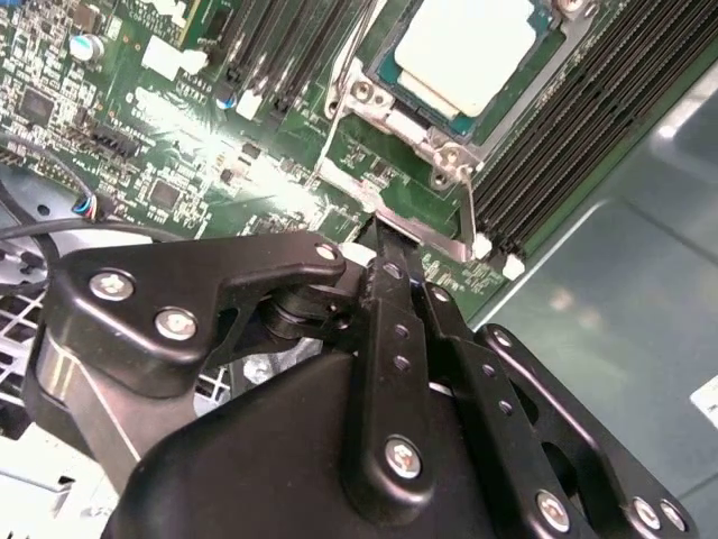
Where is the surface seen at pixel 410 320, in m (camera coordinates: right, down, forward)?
(0.012, 0.012, 0.099)

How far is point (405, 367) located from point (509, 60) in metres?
0.140

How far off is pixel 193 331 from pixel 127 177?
155mm

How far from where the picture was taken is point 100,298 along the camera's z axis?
6.6 centimetres

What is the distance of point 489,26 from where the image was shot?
164mm

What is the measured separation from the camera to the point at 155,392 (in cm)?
6.7

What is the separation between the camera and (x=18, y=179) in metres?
0.205

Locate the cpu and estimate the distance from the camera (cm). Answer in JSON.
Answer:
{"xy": [467, 52], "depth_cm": 16.7}

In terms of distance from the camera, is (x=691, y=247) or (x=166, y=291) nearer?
(x=166, y=291)

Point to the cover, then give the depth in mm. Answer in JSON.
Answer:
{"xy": [375, 99], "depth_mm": 178}

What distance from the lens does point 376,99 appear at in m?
0.178

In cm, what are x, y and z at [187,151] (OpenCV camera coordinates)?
(-7.3, -5.0, 19.1)

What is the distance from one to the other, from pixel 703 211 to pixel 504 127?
7.9 centimetres

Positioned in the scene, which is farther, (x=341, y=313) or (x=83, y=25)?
(x=83, y=25)

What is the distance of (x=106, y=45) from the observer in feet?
0.556

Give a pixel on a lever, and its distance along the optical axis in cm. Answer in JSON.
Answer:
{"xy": [465, 203], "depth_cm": 20.1}

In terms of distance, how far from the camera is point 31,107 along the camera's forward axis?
17.9cm

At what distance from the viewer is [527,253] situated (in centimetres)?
21.7

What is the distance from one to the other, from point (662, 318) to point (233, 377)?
0.157 metres

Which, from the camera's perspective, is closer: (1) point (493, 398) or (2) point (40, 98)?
(1) point (493, 398)
